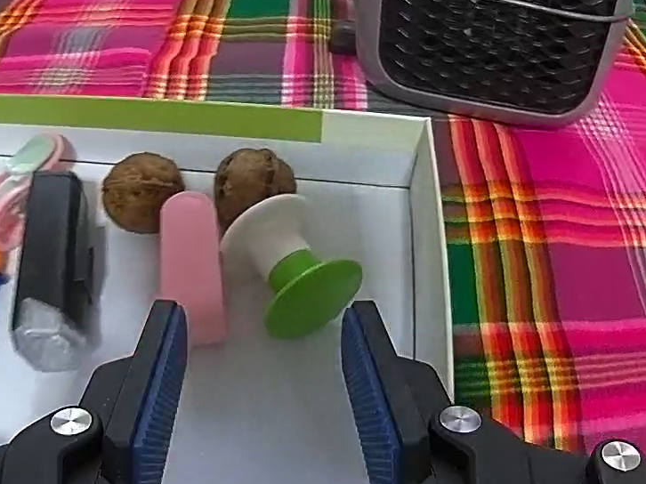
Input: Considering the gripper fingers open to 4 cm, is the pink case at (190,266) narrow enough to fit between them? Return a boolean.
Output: True
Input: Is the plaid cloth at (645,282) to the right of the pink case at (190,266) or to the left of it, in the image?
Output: right
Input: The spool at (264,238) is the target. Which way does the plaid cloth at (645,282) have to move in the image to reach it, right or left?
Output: left
